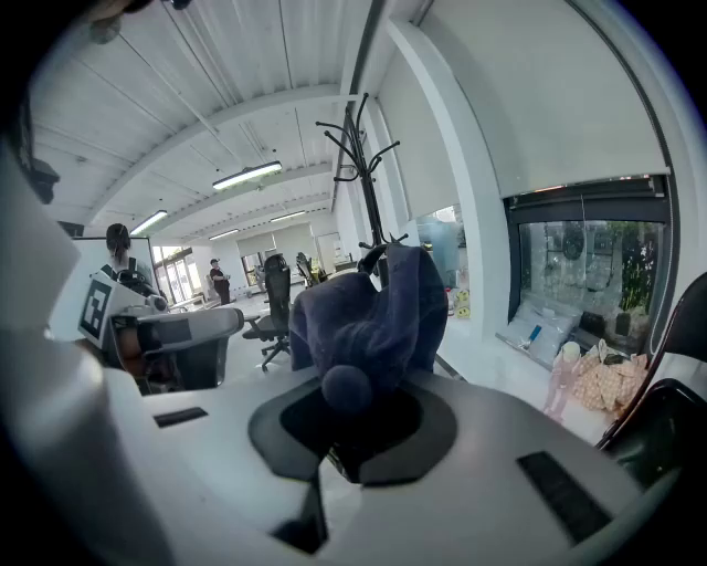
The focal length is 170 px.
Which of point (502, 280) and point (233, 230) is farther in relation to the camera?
point (233, 230)

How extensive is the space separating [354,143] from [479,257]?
800mm

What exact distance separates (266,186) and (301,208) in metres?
0.97

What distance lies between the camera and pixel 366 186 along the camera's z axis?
2.282 ft

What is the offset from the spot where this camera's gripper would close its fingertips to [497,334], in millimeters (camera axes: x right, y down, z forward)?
(815, 258, 637)

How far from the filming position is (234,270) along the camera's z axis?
3.68m

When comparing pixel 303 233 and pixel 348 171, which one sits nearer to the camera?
pixel 348 171

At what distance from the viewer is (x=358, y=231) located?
10.570 ft

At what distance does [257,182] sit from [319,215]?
1596 mm

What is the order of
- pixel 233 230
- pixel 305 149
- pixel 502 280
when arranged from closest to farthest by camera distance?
pixel 502 280, pixel 305 149, pixel 233 230

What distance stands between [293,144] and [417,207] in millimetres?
2401

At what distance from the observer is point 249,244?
3688 millimetres

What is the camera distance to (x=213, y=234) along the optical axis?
3.43 meters

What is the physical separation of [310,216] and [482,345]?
4089 millimetres

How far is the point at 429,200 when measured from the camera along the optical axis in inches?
44.26

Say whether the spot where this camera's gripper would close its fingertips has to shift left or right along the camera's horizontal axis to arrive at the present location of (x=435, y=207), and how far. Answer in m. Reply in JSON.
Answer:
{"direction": "right", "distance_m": 0.593}

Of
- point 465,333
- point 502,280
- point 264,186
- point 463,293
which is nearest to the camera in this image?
point 502,280

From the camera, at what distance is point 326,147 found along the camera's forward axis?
255.1cm

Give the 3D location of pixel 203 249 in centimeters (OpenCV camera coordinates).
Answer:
(-387.4, -77.3, 341.2)

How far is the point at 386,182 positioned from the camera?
1.46 m

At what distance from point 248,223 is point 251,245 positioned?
55.7cm

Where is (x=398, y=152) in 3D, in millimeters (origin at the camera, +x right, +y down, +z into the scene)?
(404, -1165, 1285)

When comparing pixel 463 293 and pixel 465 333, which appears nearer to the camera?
pixel 465 333

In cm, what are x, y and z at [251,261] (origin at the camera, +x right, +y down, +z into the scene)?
(-255.7, -44.3, 376.2)

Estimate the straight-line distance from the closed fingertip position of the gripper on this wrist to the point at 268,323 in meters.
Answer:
1.77

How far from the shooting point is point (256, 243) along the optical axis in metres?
3.73

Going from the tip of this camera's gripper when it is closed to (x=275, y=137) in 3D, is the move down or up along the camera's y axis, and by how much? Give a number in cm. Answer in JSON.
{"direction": "up", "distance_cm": 216.4}
